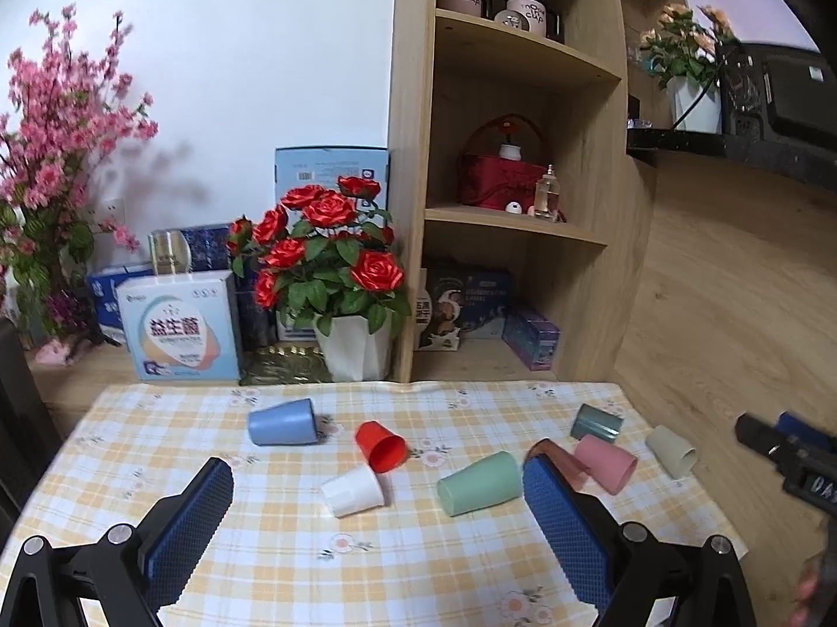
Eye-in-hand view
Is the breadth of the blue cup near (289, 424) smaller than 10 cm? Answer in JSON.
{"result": true}
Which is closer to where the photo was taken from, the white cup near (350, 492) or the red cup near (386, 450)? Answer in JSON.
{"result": "white cup"}
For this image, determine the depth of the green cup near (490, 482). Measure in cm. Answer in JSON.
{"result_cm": 43.7}
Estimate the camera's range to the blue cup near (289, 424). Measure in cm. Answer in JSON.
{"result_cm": 53.2}
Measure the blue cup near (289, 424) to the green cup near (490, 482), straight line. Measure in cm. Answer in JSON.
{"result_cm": 30.4}
